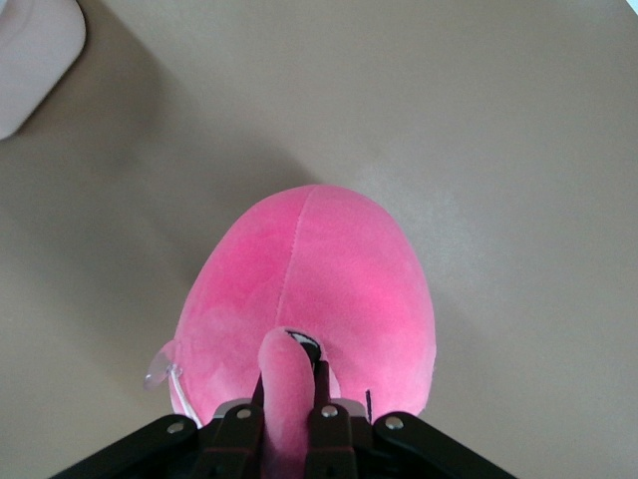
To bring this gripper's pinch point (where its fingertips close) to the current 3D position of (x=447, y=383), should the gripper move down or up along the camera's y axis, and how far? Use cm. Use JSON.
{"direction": "down", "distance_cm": 10.8}

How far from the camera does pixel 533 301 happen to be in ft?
1.427

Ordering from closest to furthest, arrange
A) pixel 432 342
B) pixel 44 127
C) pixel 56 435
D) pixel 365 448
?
pixel 365 448, pixel 432 342, pixel 44 127, pixel 56 435

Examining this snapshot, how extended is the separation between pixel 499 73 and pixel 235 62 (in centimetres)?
28.4

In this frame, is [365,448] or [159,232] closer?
[365,448]

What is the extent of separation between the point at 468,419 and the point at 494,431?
0.036 meters

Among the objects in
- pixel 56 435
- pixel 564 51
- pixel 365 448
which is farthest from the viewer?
pixel 56 435

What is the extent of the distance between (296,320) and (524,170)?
358 mm

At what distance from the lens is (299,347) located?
0.142 m

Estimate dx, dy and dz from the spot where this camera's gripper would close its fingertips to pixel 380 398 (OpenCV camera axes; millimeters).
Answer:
(37, 11, 9)

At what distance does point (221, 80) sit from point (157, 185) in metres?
0.139

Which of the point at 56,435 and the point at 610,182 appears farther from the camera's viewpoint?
the point at 56,435

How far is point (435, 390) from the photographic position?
1.491 feet

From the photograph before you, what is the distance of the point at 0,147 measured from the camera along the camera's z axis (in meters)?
0.446

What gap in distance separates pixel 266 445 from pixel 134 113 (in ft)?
1.406

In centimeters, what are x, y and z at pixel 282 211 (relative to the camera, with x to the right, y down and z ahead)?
(-2.1, -1.6, 20.7)

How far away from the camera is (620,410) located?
1.462ft

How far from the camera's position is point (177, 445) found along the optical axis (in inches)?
4.11

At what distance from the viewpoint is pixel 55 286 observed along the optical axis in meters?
0.465

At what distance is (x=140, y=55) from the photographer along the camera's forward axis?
1.391ft

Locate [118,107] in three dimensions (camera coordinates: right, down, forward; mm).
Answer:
(-230, -151, 433)

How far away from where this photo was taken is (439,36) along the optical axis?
15.94 inches

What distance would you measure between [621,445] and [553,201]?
0.992 ft

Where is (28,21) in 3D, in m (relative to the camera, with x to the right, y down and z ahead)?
(-0.256, -0.192, 0.336)

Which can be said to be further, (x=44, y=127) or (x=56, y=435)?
(x=56, y=435)

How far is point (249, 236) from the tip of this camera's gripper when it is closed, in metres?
0.078

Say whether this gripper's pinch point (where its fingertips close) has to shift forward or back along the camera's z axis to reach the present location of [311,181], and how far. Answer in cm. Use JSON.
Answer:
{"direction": "forward", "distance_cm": 26.8}
